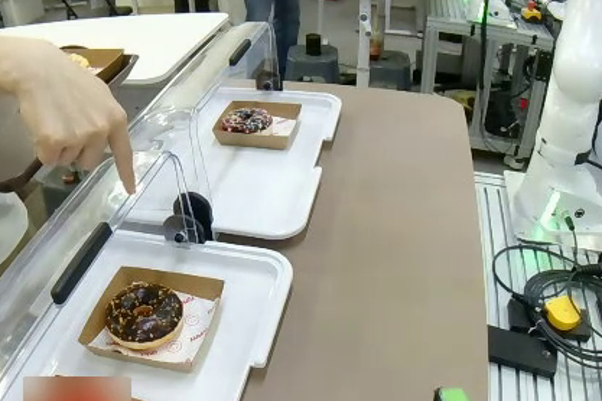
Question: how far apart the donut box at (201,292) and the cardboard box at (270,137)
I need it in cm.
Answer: 37.9 centimetres

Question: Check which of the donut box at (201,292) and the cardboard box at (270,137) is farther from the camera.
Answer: the cardboard box

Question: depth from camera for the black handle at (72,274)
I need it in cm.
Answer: 44.3 centimetres

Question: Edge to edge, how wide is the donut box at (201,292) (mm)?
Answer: 144 millimetres

